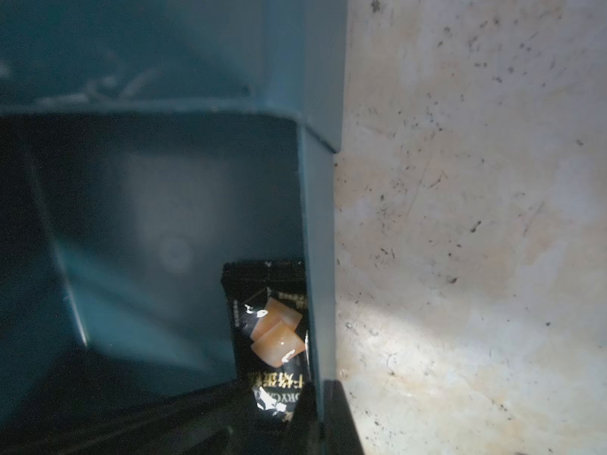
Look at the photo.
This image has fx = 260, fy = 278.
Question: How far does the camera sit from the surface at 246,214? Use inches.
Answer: 5.0in.

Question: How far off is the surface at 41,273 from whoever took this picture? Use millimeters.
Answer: 152mm.

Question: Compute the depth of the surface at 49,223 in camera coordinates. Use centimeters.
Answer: 15.5cm.

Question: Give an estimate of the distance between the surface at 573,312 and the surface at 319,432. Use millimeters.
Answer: 114mm.

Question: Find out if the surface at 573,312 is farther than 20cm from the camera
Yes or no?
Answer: No.

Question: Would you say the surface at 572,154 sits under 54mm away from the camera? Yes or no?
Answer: No.

